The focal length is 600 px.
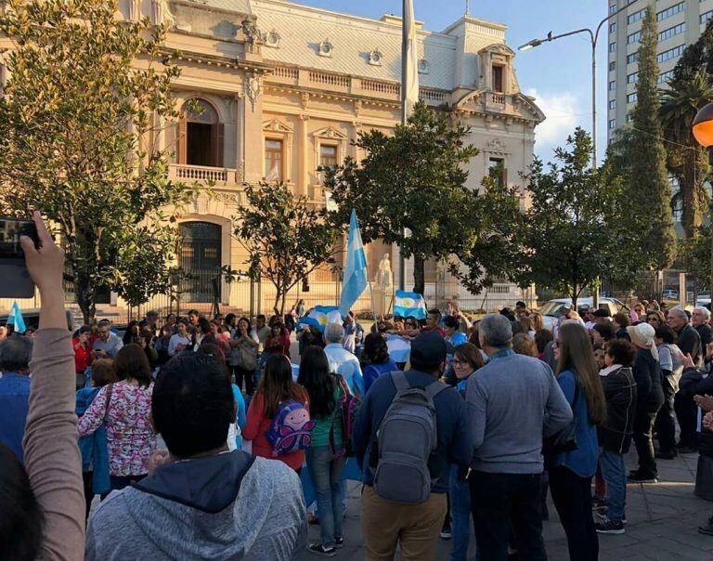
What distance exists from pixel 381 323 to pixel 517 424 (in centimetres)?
842

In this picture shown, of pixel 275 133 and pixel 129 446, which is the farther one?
pixel 275 133

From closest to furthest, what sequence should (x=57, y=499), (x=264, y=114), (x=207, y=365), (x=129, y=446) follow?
(x=57, y=499) < (x=207, y=365) < (x=129, y=446) < (x=264, y=114)

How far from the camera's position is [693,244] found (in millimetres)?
29516

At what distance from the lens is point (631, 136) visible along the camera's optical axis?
38969mm

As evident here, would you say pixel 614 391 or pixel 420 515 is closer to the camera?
pixel 420 515

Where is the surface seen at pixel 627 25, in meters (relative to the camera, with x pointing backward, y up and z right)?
(-72.81, 31.18, 33.11)

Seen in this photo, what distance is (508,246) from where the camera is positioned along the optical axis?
18266 millimetres

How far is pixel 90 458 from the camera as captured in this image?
4.37 metres

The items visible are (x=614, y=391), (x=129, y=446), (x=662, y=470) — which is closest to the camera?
(x=129, y=446)

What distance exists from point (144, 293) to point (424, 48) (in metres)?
30.9

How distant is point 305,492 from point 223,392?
12.6 feet

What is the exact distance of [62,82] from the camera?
11836 millimetres

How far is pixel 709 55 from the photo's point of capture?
115ft

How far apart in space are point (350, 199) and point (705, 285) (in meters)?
20.6

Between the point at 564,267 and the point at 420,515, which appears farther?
the point at 564,267

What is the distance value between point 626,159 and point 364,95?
19469 mm

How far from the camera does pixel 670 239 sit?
120 ft

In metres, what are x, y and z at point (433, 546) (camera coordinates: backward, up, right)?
(-3.54, -1.58, 0.46)

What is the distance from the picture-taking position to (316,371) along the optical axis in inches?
193

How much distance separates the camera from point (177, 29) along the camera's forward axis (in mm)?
26438

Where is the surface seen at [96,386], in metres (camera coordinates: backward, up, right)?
(-4.72, -0.84, -2.06)

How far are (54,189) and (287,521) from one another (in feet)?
37.6
